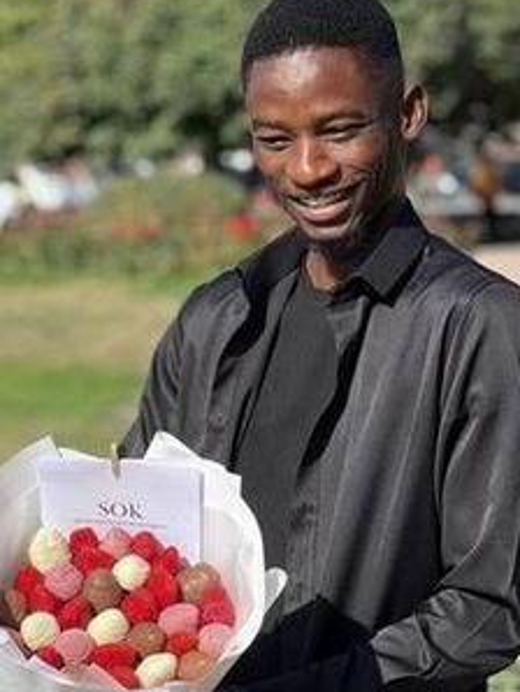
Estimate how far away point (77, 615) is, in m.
3.20
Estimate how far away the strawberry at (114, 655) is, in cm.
315.2
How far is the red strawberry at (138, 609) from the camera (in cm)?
319.7
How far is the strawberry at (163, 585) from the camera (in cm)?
322.1
